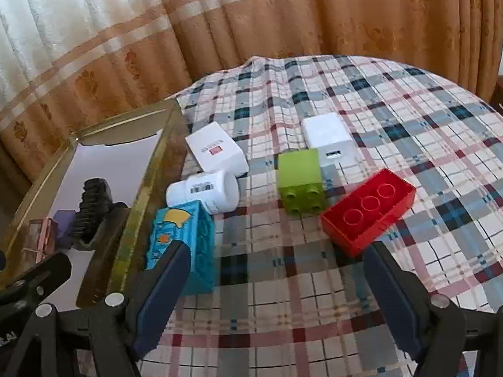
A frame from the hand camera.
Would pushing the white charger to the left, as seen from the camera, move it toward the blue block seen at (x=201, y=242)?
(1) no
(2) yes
(2)
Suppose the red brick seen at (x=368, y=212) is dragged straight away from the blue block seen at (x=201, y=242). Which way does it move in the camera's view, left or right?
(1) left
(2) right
(2)
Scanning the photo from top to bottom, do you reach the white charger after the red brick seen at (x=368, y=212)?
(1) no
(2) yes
(1)
